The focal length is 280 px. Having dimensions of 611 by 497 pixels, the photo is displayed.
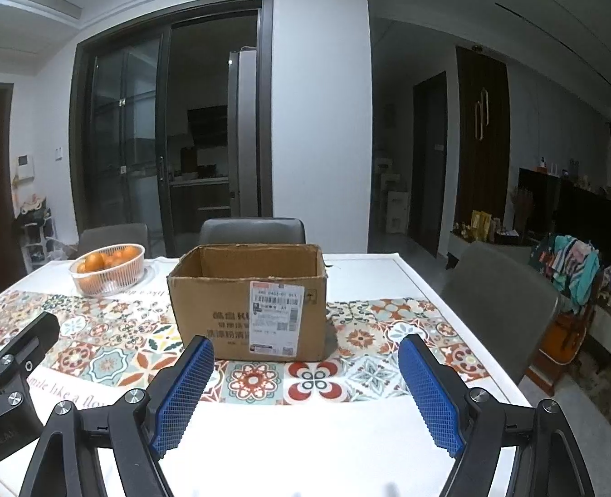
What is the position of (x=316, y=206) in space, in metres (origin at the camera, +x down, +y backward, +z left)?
(-0.251, -1.662, -0.068)

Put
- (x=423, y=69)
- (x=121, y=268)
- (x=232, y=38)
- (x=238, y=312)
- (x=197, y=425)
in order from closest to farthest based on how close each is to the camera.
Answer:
(x=197, y=425) → (x=238, y=312) → (x=121, y=268) → (x=232, y=38) → (x=423, y=69)

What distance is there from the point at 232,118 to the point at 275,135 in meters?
0.433

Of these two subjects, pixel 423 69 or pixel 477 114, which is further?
pixel 423 69

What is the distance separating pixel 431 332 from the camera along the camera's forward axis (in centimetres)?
48.3

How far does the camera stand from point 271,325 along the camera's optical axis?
39.4 cm

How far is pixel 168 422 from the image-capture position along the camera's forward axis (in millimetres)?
66

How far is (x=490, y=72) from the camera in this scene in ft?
6.456

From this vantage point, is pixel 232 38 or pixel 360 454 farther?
pixel 232 38

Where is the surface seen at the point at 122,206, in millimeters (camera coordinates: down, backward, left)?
(-321, -1731, 1349)

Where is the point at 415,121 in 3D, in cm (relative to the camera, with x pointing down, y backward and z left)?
(-166.8, -318.8, -143.0)

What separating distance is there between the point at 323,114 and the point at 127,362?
60.13 inches

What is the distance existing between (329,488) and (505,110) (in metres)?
3.252

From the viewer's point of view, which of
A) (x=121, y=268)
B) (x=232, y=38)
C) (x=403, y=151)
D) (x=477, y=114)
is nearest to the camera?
(x=121, y=268)

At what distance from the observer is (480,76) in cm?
199.6

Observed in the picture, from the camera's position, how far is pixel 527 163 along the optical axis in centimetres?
225.9

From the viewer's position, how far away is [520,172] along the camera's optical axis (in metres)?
2.172

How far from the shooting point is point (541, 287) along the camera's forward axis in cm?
38.9

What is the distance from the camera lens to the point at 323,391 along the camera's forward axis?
1.184ft

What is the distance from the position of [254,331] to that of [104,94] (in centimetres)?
217.7

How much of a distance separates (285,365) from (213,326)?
0.421ft

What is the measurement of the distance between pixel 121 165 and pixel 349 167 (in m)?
1.584

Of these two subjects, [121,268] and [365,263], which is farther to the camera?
[365,263]
